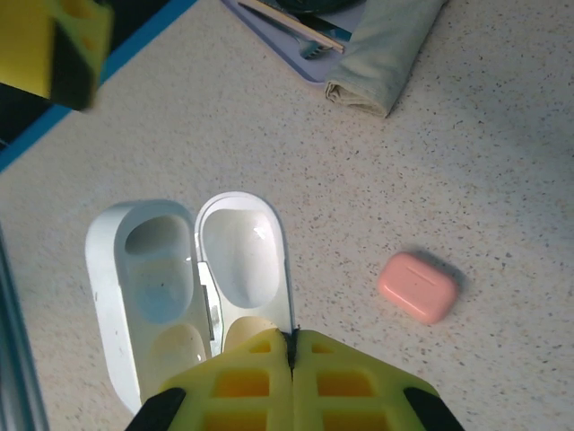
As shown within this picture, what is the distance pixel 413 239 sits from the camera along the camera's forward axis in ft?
1.041

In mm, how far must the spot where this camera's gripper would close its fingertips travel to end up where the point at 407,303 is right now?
212

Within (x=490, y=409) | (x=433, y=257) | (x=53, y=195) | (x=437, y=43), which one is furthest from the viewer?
(x=53, y=195)

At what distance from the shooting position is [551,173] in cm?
30.0

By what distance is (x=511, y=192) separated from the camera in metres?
0.305

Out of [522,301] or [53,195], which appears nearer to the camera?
[522,301]

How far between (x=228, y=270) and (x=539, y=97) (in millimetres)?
371

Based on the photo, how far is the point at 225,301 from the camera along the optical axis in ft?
0.299

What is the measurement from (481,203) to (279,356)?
296mm

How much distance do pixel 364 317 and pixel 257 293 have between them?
240 millimetres

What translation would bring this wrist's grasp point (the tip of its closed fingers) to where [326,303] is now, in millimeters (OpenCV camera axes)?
(33, 43, 228)

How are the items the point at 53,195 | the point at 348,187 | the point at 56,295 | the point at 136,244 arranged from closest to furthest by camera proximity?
the point at 136,244, the point at 348,187, the point at 56,295, the point at 53,195

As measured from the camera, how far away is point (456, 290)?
275 millimetres

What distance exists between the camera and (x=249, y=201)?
82 mm

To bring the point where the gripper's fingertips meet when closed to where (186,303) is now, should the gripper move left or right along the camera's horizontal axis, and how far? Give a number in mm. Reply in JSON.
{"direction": "left", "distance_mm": 29}

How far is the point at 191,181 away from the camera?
1.420 ft

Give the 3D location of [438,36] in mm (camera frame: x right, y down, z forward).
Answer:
(170, -207, 395)

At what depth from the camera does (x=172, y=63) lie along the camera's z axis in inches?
21.31

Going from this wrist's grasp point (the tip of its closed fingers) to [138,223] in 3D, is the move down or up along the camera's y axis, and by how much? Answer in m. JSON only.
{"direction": "up", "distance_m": 0.034}

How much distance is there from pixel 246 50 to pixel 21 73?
16.67 inches

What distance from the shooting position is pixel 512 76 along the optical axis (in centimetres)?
34.6

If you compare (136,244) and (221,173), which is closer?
(136,244)

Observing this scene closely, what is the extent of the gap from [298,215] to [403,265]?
121mm

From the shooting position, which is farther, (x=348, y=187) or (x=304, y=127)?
(x=304, y=127)

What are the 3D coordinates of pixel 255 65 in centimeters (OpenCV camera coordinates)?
(-4.5, -21.0, 47.7)

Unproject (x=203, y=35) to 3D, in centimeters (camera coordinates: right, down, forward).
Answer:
(-13.3, -28.6, 54.3)

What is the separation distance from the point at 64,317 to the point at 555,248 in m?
0.510
